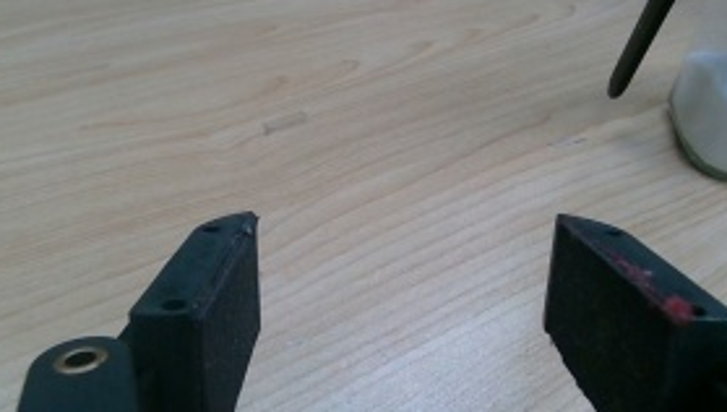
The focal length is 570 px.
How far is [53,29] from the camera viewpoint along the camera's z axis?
12.77 inches

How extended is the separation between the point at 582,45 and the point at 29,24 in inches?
12.68

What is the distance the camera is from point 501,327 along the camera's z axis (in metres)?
0.171

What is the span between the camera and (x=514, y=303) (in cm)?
17.9

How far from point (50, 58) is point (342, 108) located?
0.163 meters

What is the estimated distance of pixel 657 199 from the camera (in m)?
0.222

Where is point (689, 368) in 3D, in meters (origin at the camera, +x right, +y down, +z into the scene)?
(0.040, 0.020, 0.069)

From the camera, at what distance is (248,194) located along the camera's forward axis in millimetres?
216

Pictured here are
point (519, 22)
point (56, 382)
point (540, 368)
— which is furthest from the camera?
point (519, 22)

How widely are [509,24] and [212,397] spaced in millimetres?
329

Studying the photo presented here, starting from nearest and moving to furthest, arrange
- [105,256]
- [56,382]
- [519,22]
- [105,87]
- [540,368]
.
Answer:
1. [56,382]
2. [540,368]
3. [105,256]
4. [105,87]
5. [519,22]

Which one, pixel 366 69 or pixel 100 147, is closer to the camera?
pixel 100 147

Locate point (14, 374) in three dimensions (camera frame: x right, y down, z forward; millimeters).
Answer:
(-97, 47, 152)

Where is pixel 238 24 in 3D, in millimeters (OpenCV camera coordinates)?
(-75, -108, 339)

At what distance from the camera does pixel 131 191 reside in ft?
0.704

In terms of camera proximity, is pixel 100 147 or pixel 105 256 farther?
pixel 100 147

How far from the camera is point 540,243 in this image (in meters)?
0.200

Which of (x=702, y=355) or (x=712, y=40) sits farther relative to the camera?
(x=712, y=40)

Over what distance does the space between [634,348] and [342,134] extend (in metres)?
0.187

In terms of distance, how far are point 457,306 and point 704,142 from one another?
0.439 feet

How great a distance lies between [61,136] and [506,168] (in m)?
0.190

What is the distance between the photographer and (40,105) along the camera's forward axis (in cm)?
26.1

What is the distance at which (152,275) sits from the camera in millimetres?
182
